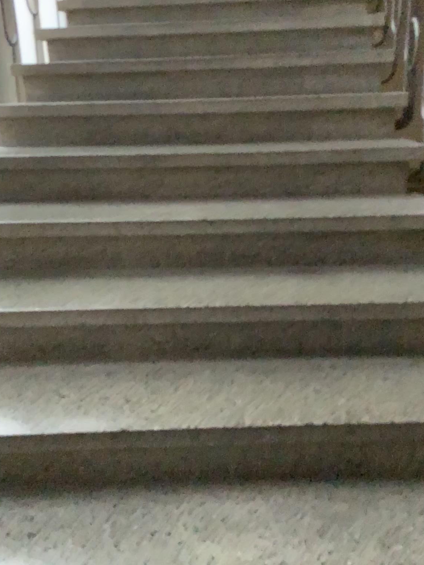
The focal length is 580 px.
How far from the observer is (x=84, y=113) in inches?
90.4

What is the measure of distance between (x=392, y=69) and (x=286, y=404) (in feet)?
5.23

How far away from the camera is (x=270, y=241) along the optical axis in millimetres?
1716

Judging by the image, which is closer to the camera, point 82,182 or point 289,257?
point 289,257

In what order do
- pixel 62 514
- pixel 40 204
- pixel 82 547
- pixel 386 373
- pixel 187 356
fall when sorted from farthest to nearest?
pixel 40 204 → pixel 187 356 → pixel 386 373 → pixel 62 514 → pixel 82 547

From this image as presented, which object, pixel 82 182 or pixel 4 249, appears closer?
pixel 4 249

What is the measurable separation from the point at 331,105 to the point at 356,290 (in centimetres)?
91

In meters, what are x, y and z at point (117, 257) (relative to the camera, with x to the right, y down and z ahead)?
(-0.29, -0.08, 1.77)

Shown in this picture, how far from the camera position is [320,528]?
114cm

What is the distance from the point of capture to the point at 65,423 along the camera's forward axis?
126cm

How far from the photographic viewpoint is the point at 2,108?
2.25 metres

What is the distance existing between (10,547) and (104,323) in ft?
1.79

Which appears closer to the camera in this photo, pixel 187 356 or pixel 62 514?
pixel 62 514

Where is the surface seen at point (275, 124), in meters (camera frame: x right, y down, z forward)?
(0.24, -0.60, 2.17)

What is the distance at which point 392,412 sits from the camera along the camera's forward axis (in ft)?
4.09

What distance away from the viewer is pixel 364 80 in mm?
2293

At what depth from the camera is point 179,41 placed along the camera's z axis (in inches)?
106

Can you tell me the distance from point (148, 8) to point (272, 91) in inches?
40.7

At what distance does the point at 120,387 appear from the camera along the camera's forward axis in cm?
140

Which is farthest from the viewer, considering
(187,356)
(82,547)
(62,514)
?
(187,356)

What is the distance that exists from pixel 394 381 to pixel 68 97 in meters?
1.83

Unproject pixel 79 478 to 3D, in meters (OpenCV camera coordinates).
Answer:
(-0.29, 0.43, 1.30)

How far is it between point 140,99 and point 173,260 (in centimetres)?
95
